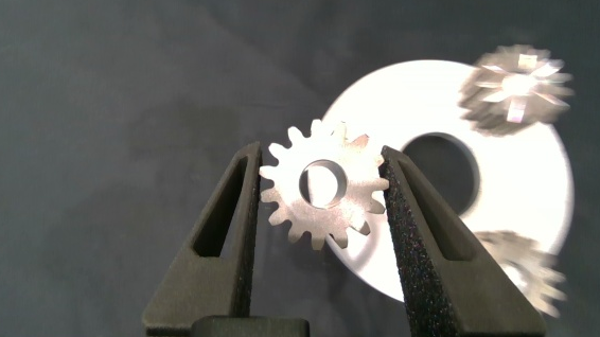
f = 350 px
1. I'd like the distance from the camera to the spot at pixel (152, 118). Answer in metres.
0.207 metres
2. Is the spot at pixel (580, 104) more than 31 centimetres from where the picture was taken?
No
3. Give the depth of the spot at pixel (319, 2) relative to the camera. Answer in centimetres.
22.2 centimetres
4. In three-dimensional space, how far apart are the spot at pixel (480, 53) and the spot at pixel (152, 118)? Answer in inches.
8.1 inches
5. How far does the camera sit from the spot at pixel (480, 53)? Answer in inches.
8.4 inches
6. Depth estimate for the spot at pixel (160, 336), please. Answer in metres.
0.064 metres
